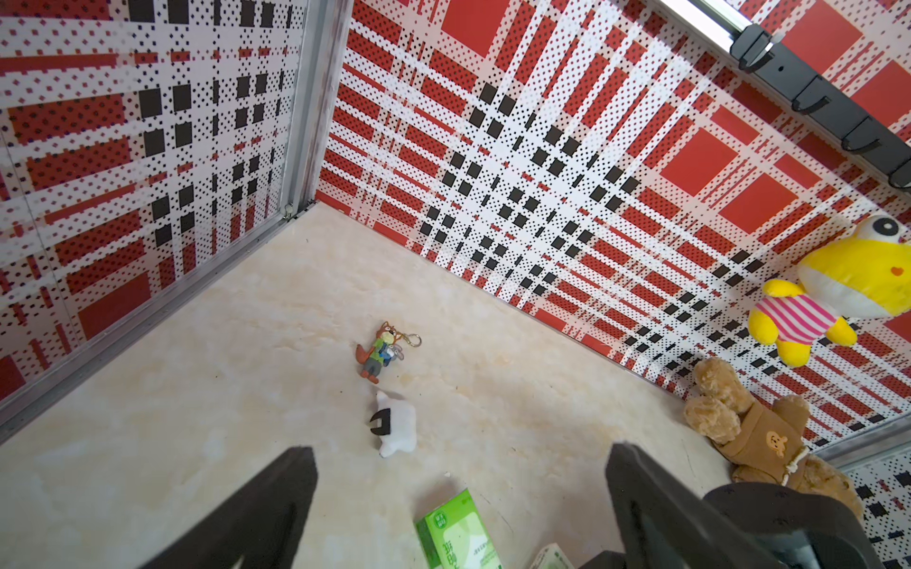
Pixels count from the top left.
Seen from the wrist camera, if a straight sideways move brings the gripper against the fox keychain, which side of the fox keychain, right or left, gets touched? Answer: Right
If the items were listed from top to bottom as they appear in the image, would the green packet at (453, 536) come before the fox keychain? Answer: No
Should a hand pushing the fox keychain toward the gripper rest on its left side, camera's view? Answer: Yes
